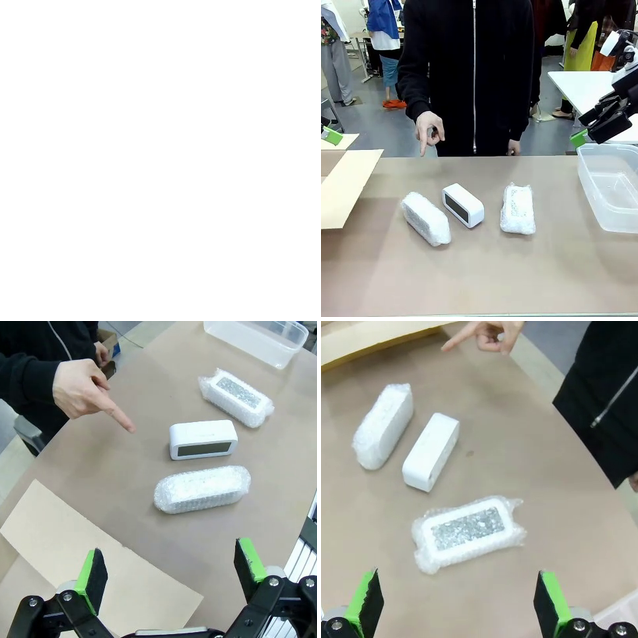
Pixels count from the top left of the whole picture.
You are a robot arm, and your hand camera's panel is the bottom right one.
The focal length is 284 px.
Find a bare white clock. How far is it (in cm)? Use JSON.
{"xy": [431, 452], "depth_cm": 45.9}
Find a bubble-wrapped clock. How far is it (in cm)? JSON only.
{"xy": [468, 529], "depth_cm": 42.5}
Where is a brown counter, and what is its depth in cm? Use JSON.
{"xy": [544, 459], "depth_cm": 53.7}
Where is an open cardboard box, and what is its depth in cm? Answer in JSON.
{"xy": [373, 330], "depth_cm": 55.0}
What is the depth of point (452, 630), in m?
0.412
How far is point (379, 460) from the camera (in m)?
0.501
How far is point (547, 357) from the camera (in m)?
1.928
